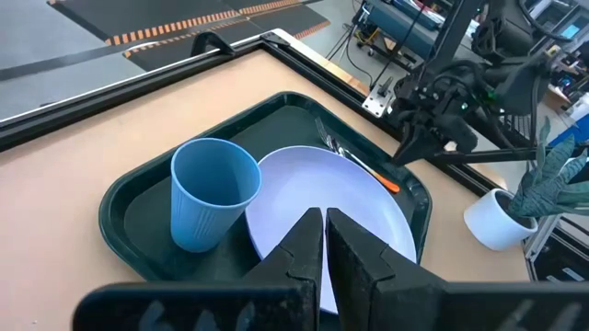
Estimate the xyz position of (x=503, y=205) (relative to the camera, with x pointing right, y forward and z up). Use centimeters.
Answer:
(42.5, 60.8, -7.5)

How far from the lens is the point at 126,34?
2190 mm

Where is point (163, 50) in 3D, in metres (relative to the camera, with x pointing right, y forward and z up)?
(-1.010, 2.233, 0.897)

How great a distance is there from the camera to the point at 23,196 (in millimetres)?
308

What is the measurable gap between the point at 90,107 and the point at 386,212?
0.461 metres

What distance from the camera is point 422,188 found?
0.605 meters

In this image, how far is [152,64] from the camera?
207.4cm

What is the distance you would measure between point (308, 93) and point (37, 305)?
61.6 cm

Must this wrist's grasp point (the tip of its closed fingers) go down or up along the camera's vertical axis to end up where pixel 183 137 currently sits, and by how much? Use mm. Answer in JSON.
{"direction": "up", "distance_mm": 68}

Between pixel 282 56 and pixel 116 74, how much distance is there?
1.577 metres

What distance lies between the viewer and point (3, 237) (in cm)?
27.6

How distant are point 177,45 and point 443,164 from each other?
2300 mm

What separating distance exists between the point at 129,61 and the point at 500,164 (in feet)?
7.204

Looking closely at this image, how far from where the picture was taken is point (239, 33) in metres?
2.926

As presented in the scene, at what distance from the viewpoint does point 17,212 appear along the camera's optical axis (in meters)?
0.295

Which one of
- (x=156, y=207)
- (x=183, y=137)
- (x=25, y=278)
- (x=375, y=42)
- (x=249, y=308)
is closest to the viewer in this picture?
(x=249, y=308)

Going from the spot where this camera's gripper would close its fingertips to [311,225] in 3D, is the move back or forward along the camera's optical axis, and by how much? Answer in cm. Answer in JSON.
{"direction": "back", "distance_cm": 2.1}

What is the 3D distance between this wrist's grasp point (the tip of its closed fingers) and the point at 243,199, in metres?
0.220

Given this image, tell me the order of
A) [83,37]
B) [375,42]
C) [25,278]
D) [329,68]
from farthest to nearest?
1. [375,42]
2. [83,37]
3. [329,68]
4. [25,278]

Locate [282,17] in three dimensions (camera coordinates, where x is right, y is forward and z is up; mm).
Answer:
(-179, 3714, 1903)

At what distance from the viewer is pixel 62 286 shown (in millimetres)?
268

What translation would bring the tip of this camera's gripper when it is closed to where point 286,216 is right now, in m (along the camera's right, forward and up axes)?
(-0.025, 0.309, -0.047)

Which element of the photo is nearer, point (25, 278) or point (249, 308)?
point (249, 308)

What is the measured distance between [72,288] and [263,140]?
1.105ft

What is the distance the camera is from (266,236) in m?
0.372

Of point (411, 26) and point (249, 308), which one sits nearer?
point (249, 308)

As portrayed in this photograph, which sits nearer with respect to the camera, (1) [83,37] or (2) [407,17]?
(2) [407,17]
